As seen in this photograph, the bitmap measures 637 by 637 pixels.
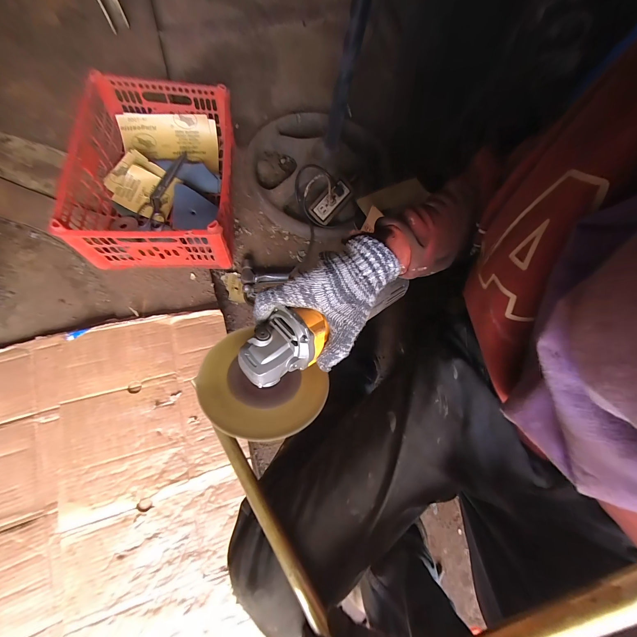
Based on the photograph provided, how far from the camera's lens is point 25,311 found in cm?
58.9

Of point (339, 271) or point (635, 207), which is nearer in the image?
point (635, 207)

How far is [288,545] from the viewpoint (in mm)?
256

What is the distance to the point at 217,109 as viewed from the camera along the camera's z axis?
0.709m

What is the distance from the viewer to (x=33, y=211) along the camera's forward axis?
640 mm

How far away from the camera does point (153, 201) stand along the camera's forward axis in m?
0.674

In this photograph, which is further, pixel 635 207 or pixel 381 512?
pixel 381 512

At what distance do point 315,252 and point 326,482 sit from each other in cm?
60.5

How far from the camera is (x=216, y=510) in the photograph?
0.523 metres

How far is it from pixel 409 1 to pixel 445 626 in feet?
3.468

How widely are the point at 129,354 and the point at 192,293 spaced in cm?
18.3

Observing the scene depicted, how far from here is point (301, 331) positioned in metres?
0.288

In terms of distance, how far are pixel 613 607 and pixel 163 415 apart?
62.8 cm

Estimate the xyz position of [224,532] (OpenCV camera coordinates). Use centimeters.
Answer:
(-17.4, 39.8, 51.4)

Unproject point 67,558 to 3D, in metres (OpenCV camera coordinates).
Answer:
(-0.423, 0.404, 0.467)

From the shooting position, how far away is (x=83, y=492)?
49.2 cm

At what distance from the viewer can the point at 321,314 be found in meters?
0.304

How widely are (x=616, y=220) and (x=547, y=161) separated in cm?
7.0

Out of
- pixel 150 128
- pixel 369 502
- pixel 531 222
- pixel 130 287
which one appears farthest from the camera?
pixel 150 128

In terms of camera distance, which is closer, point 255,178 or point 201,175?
point 201,175

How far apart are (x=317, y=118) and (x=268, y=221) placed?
39.6 centimetres

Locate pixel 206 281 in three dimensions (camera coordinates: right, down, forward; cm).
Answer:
(-27.0, -8.8, 66.5)

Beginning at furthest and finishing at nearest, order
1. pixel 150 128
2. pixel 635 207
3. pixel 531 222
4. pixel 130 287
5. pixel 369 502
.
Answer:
pixel 150 128 → pixel 130 287 → pixel 369 502 → pixel 531 222 → pixel 635 207
